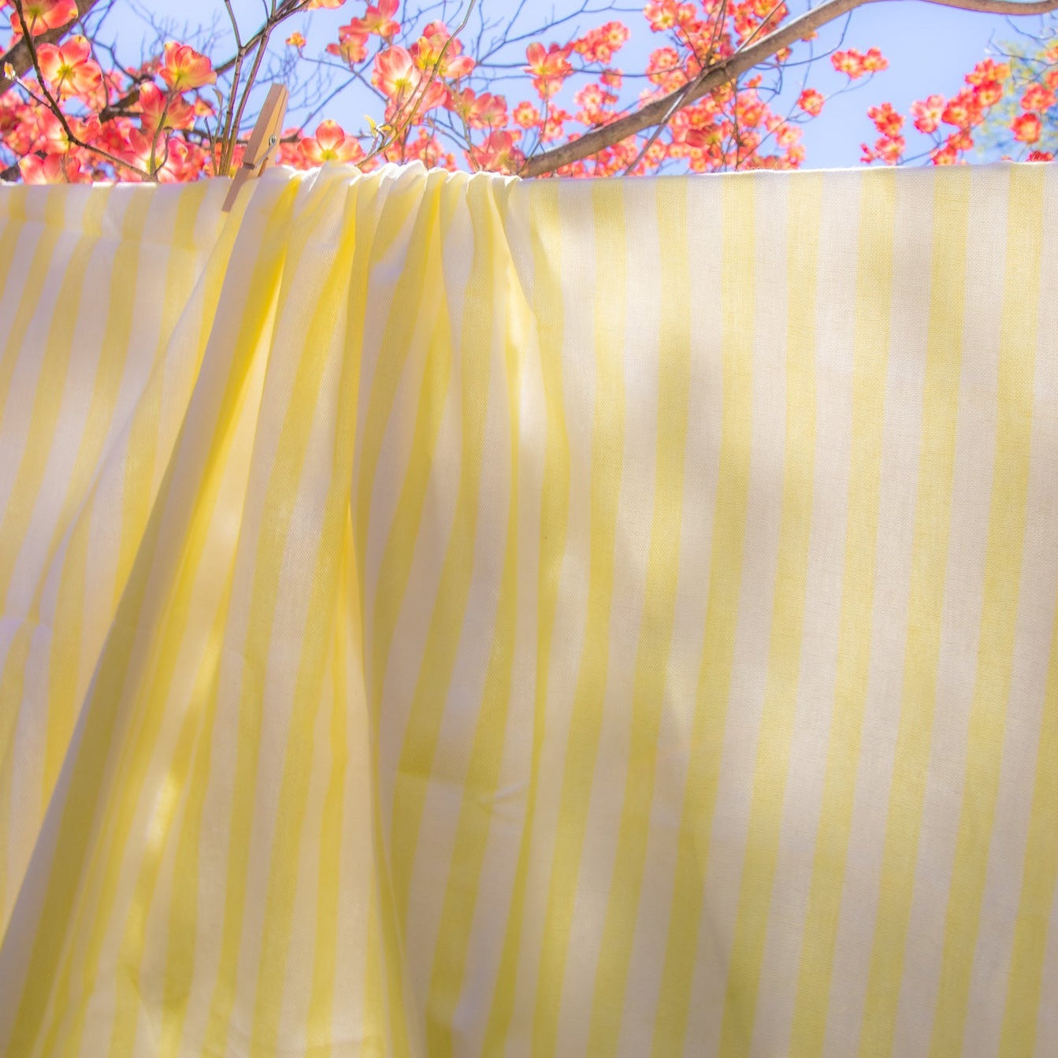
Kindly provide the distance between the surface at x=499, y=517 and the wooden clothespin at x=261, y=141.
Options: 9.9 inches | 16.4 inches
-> 9.9 inches
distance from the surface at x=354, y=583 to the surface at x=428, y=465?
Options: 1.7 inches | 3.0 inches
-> 3.0 inches
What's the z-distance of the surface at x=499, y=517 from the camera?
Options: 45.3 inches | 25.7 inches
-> 25.7 inches
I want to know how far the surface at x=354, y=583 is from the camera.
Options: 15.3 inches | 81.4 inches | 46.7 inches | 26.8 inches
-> 26.8 inches
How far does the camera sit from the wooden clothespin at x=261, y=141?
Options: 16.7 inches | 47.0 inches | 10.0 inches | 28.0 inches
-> 28.0 inches
